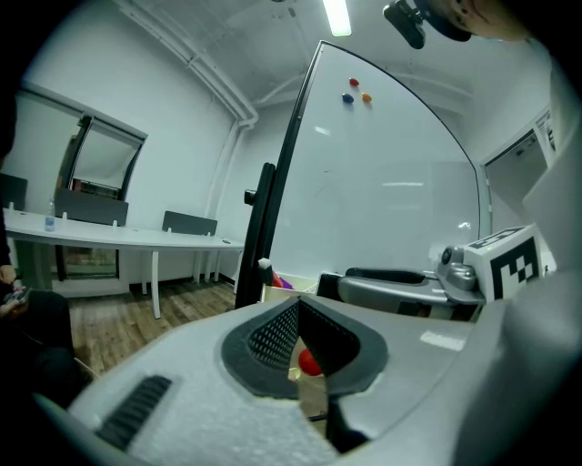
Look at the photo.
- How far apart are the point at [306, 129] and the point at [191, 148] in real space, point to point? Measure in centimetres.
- 202.8 cm
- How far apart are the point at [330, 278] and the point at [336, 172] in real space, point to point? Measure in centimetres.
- 18.3 cm
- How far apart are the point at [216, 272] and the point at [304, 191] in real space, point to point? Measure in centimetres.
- 243.3 cm
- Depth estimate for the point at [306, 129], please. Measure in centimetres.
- 22.1 cm
